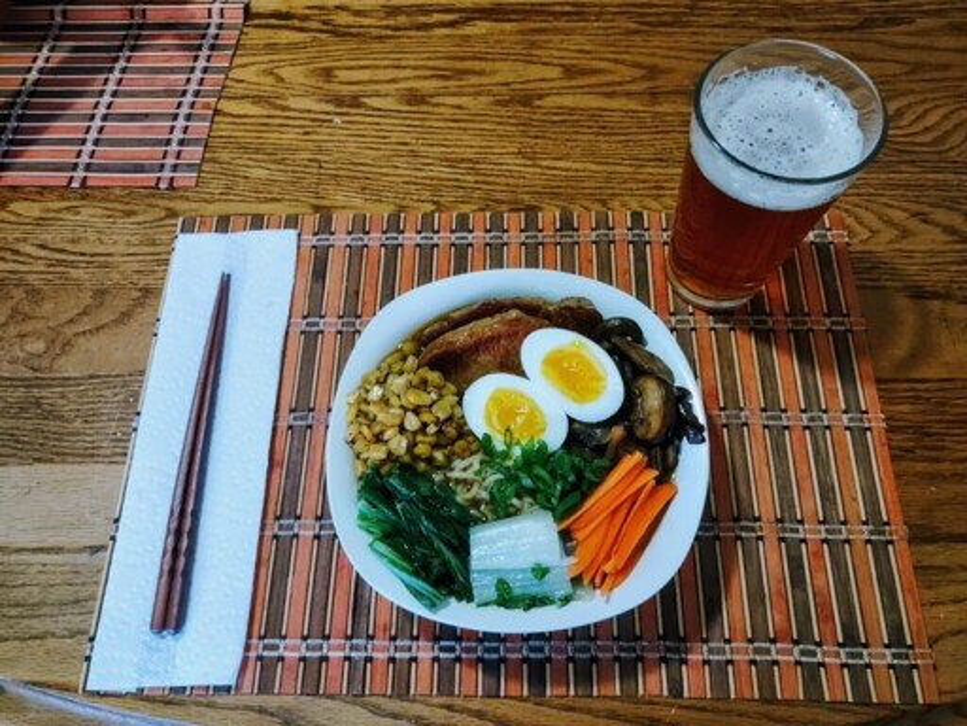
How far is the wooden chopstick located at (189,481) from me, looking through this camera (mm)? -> Depth: 658mm.
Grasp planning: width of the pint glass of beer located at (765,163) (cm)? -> About 8.5cm.
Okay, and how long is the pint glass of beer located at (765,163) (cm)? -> 15.0cm end to end.
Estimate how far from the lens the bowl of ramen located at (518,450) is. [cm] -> 64.5cm from the camera.
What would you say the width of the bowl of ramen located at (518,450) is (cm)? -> About 19.8cm.
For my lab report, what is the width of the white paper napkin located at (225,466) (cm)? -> About 7.4cm, judging by the image.
